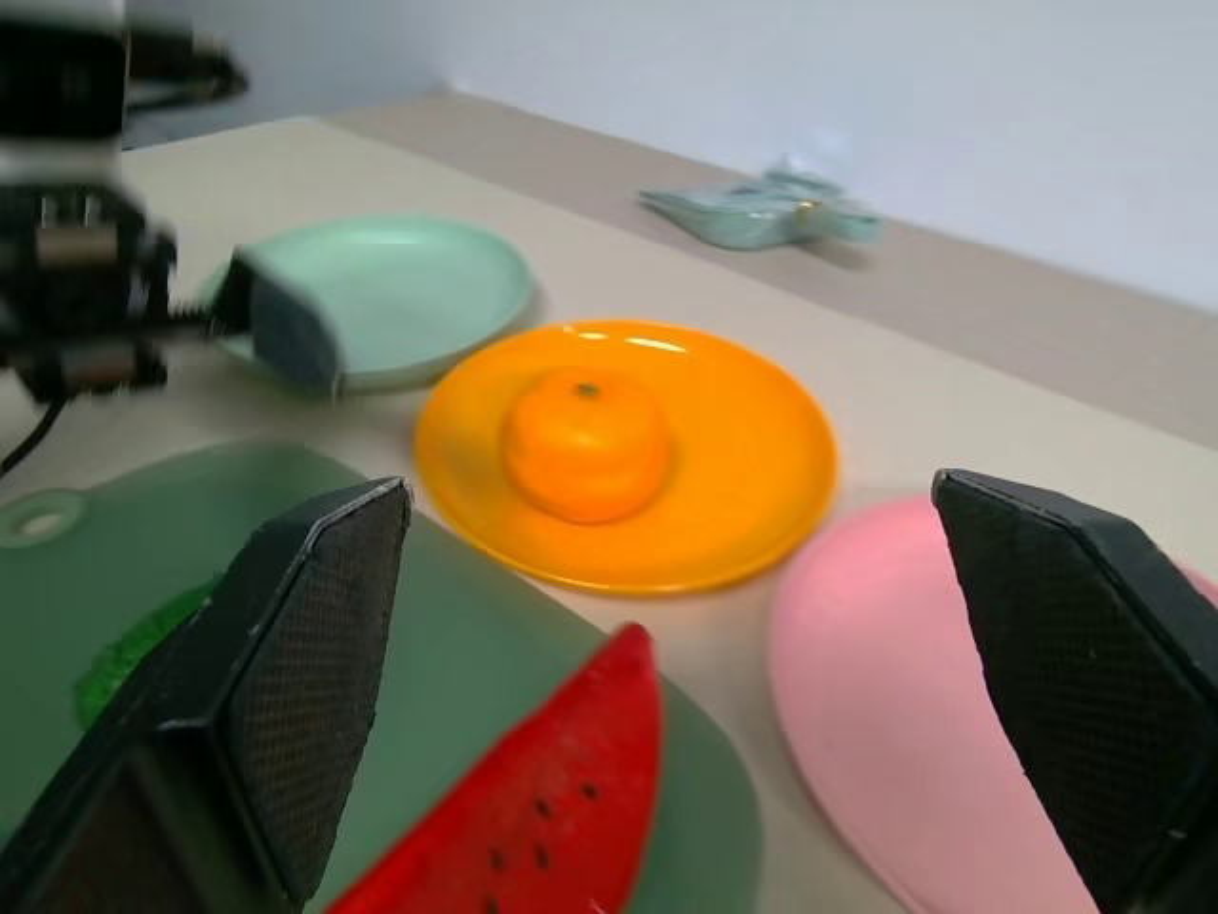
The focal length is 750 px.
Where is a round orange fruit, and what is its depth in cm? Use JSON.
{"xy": [585, 440], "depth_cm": 30.1}
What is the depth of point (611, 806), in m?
0.195
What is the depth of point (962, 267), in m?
0.572
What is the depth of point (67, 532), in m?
0.311
